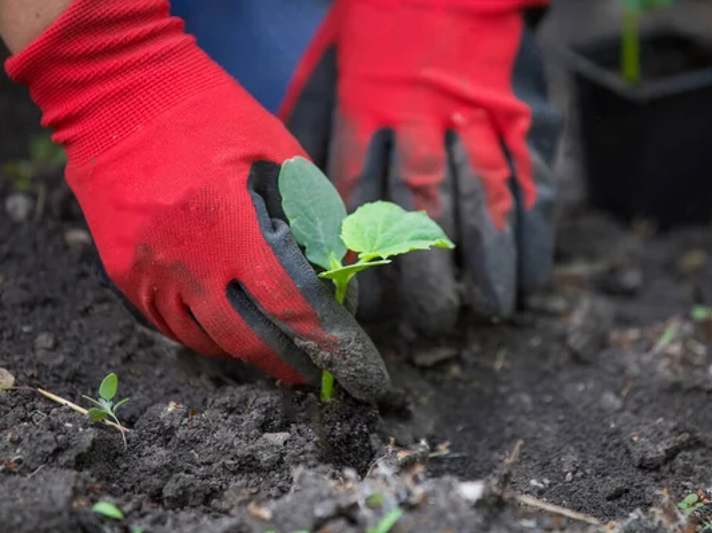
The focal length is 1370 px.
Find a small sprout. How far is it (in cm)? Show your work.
Pixel: (347, 231)
Opposite edges: (278, 183), (452, 247)
Span in pixels = √((452 - 278)² + (247 - 183)²) = 185 px
True span ≈ 7.1 cm
Depth = focal length · true span / span in pixels = 1370 · 7.1 / 185 = 52.6 cm
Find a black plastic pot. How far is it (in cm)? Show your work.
Pixel: (653, 126)
Opposite edges: (648, 35), (661, 227)
Span in pixels = √((661 - 648)² + (227 - 35)²) = 192 px
True span ≈ 11.0 cm
Depth = focal length · true span / span in pixels = 1370 · 11.0 / 192 = 78.5 cm
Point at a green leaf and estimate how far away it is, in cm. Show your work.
Pixel: (390, 231)
Opposite edges: (342, 229), (453, 243)
Span in pixels = √((453 - 342)² + (243 - 229)²) = 112 px
True span ≈ 4.2 cm
Depth = focal length · true span / span in pixels = 1370 · 4.2 / 112 = 51.4 cm
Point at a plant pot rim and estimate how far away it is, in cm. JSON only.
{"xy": [656, 87], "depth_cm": 74.3}
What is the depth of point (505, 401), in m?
0.597
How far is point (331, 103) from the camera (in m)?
0.651
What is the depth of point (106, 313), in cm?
58.8
